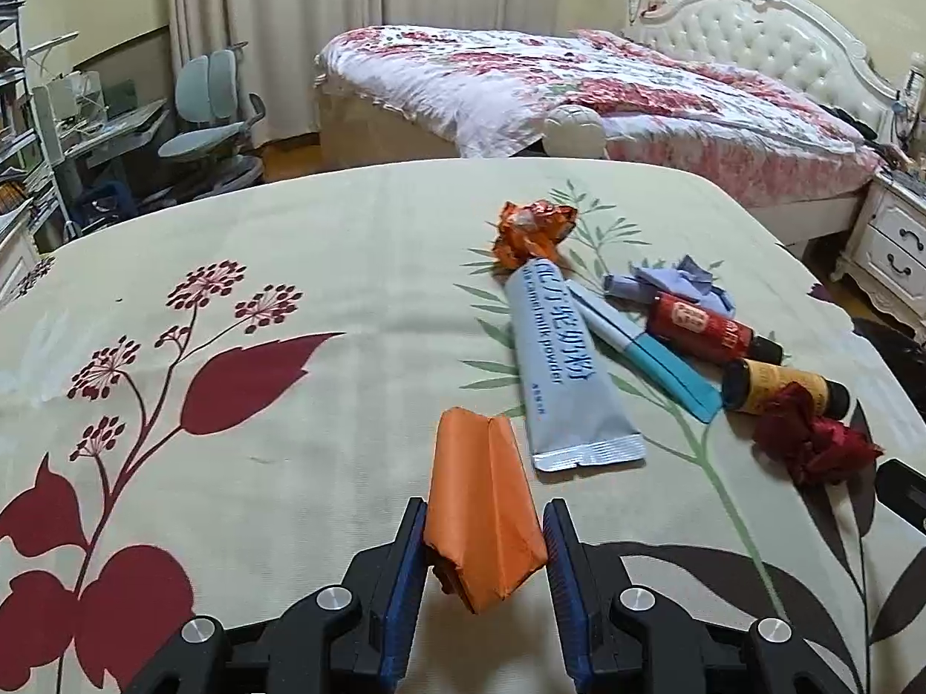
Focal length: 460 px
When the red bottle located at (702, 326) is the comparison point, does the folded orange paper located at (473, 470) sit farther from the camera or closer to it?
closer

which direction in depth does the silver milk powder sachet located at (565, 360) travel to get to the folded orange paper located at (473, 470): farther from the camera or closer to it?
closer

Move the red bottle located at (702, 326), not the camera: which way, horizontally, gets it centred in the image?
left

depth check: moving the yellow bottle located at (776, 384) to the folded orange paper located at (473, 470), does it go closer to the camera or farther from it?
closer

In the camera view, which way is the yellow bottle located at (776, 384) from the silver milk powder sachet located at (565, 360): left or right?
right

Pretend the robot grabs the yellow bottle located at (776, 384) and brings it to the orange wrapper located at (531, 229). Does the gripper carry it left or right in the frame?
left

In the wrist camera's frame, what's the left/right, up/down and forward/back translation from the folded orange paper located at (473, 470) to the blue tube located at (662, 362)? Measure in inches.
right 3.2 in, up 1.4 in and forward 3.1 in

